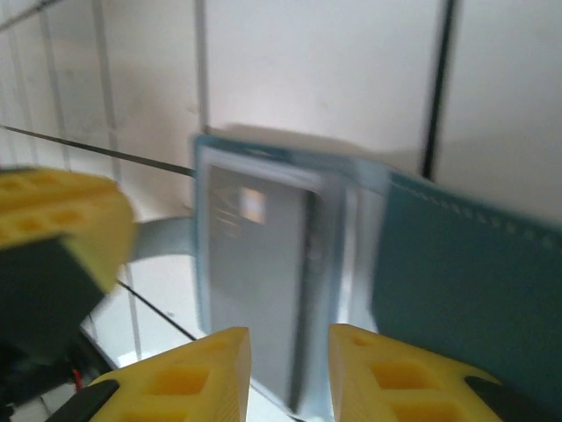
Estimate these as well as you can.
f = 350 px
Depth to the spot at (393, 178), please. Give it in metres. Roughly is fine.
0.10 m.
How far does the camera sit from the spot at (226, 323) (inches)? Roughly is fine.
About 6 in.
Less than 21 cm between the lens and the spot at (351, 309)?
Yes
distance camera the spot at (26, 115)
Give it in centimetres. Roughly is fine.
Looks like 35 cm.
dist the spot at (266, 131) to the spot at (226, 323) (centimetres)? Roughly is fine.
approx 8 cm
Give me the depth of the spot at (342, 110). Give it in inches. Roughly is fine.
Close to 4 in.
